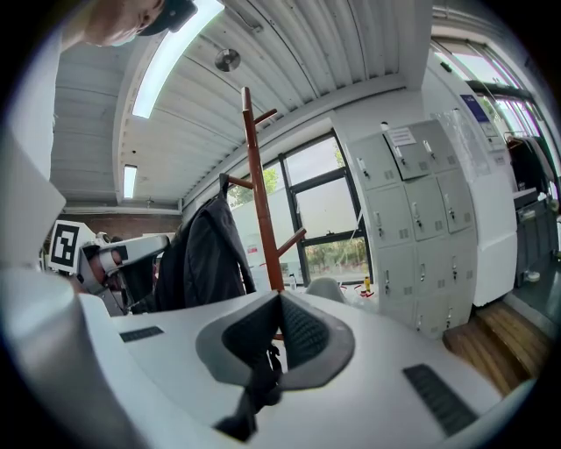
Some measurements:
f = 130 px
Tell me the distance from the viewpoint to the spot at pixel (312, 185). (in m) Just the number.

1.90

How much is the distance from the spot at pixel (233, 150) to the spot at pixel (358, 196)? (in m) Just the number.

2.27

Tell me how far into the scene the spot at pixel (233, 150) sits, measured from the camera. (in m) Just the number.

2.22

